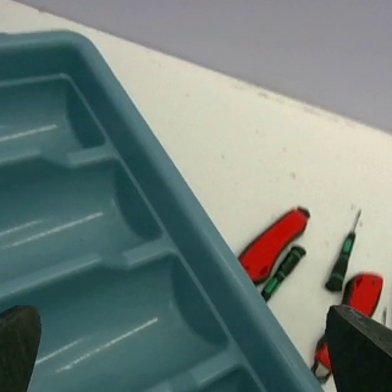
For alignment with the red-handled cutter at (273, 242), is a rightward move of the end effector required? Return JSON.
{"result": true}

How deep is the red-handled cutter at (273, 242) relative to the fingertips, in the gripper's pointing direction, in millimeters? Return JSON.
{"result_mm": 269}

